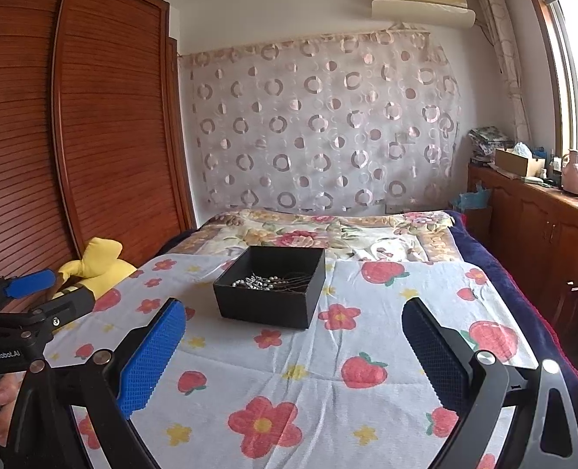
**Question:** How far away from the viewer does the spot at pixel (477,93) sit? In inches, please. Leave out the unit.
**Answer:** 62.9

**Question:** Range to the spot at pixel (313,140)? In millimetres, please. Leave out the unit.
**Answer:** 2061

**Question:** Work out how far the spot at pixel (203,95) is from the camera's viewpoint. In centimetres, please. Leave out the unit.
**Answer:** 206.8

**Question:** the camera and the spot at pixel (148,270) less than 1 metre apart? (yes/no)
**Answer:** Yes

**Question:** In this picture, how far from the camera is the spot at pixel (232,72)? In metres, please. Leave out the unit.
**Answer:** 1.954

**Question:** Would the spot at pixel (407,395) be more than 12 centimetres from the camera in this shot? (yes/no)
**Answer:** Yes

